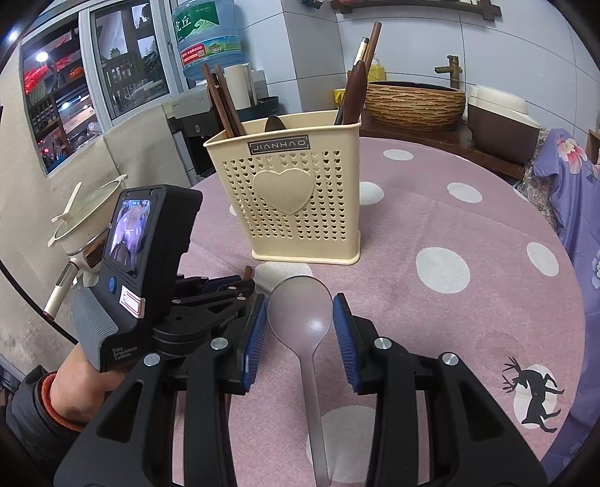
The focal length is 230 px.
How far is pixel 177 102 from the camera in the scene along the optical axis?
72.1 cm

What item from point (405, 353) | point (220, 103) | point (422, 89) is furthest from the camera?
point (422, 89)

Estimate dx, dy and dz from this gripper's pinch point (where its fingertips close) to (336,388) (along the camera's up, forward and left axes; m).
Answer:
(-0.082, 0.029, -0.028)

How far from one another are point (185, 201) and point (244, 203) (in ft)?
0.368

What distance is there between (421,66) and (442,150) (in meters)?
0.604

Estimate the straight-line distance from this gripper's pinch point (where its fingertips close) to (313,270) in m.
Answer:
0.130

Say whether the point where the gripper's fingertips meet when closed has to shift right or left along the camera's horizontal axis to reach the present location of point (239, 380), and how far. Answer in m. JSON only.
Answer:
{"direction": "left", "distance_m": 0.021}

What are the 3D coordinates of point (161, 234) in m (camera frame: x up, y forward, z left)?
(0.004, 0.105, 0.073)

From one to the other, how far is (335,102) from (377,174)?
72.4 centimetres

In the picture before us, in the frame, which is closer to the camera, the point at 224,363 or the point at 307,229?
the point at 224,363

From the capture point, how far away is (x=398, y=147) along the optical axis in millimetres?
499

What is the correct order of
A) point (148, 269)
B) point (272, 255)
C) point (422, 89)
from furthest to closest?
1. point (422, 89)
2. point (272, 255)
3. point (148, 269)

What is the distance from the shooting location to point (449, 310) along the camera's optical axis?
0.186 metres

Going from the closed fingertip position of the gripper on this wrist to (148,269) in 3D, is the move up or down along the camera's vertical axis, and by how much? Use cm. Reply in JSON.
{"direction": "up", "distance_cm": 2.2}

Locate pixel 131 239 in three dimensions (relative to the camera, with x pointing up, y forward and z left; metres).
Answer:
(0.001, 0.108, 0.098)

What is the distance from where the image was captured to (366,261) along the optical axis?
25.4 cm

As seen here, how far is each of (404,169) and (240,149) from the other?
0.345 meters

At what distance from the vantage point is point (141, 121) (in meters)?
0.710

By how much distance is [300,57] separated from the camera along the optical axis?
2.216 ft

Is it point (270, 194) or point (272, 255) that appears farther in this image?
point (272, 255)

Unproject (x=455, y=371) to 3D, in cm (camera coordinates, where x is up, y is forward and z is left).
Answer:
(-4.4, 5.5, -5.2)

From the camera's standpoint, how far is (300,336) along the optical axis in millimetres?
113

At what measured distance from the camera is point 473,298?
0.613 feet

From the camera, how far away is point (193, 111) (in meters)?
0.705

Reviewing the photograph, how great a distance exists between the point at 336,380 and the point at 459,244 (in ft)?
0.727

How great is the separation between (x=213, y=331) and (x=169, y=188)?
0.087 m

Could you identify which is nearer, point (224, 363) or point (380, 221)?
point (224, 363)
